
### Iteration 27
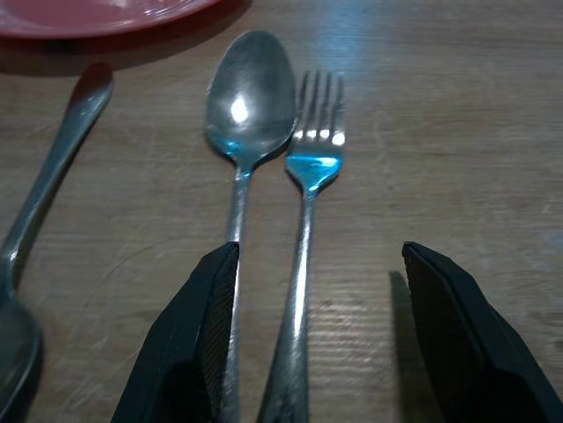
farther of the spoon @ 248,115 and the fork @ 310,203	The spoon.
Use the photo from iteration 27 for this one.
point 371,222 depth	13.0 cm.

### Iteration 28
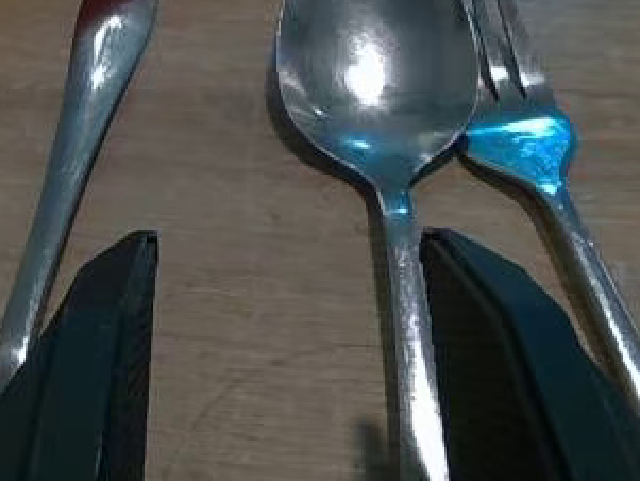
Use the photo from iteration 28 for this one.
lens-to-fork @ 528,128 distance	16.6 cm.
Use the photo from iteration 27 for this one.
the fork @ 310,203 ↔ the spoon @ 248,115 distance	5.0 cm.
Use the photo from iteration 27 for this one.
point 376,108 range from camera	16.4 cm.
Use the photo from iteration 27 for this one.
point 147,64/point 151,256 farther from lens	Point 147,64.
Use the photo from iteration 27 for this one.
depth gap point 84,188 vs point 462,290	6.0 cm.
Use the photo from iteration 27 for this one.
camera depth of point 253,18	20.7 cm.
